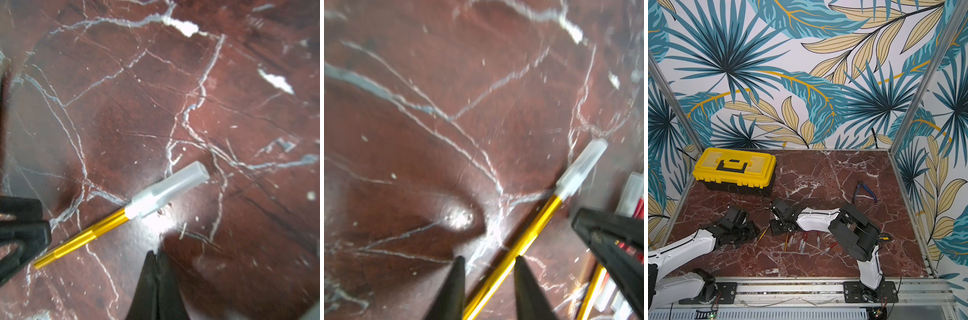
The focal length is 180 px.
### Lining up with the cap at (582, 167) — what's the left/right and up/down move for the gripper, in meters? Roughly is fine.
The offset is 0.07 metres right and 0.03 metres up.

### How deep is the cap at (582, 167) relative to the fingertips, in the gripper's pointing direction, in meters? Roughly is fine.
Around 0.05 metres to go.

